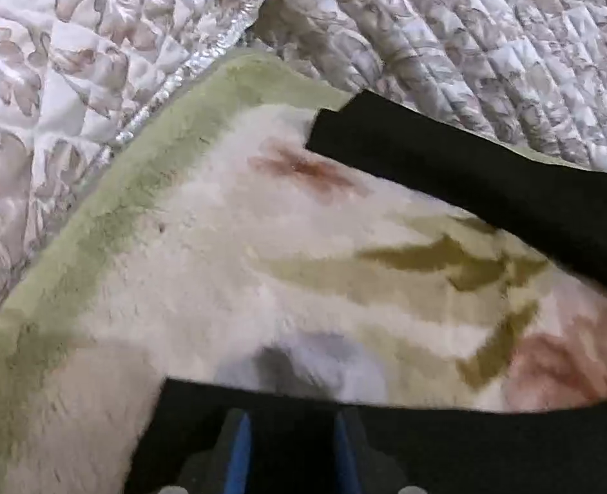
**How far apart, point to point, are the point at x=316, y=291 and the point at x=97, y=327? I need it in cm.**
About 8.7 cm, straight-line.

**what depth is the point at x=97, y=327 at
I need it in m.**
I'd estimate 0.126 m.

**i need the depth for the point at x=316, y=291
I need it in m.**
Roughly 0.162 m from the viewpoint.

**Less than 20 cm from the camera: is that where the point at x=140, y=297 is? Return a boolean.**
True

